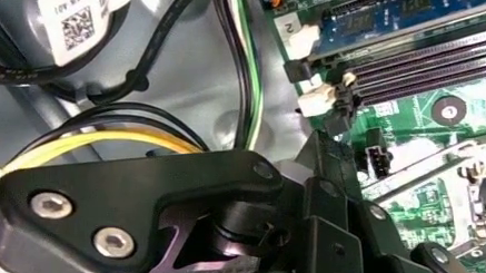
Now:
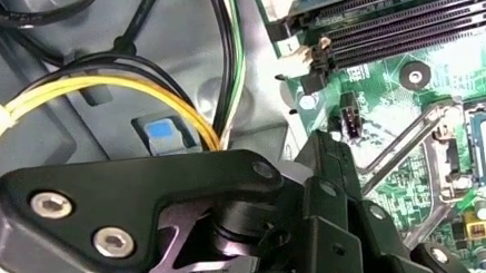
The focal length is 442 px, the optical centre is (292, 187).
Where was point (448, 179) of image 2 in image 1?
[484, 217]
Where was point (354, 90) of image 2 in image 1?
[381, 126]
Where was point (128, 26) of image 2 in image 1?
[140, 60]
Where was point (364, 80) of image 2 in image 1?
[392, 116]
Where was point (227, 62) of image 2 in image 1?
[243, 97]
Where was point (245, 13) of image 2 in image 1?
[262, 47]
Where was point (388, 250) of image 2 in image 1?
on the gripper
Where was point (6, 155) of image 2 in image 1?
hidden
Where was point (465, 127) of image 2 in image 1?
out of view
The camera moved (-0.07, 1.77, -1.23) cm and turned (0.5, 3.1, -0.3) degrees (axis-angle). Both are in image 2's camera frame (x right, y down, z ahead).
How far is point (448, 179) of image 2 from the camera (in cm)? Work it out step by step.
Match in image 1: (484, 217)
Lens distortion: small
Corrected for the turn = (484, 217) rotated by (-0.5, -3.1, 0.3) degrees = (456, 221)
Shift in y = 221 - 179 = 42 px
Pixels from centre = 221 - 187 = 34 px
Depth = (focal length * move down - pixels from centre * move ahead) / shift = (442 * 1.77 - 34 * (-1.23)) / 42 = (782.34 - (-41.82)) / 42 = 824.16 / 42 = 19.6 cm
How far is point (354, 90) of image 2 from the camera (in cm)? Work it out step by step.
Match in image 1: (381, 126)
Lens distortion: small
Corrected for the turn = (381, 126) rotated by (-0.5, -3.1, 0.3) degrees = (357, 131)
Shift in y = 131 - 90 = 41 px
Pixels from centre = 131 - 187 = -56 px
Depth = (focal length * move down - pixels from centre * move ahead) / shift = (442 * 1.77 - (-56) * (-1.23)) / 41 = (782.34 - 68.88) / 41 = 713.46 / 41 = 17.4 cm
